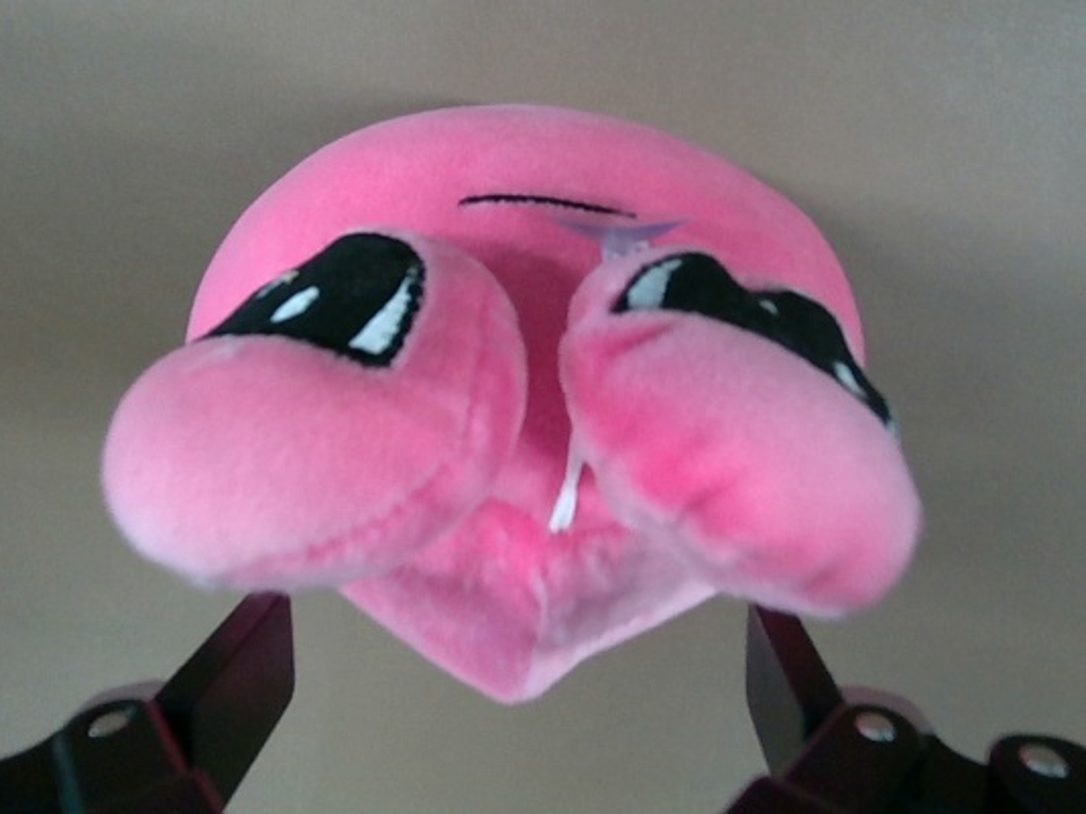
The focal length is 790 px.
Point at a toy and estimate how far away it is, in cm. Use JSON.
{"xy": [515, 381], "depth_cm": 11.1}
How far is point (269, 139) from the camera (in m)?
0.27
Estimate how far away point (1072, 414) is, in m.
0.30
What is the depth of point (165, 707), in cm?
11.4
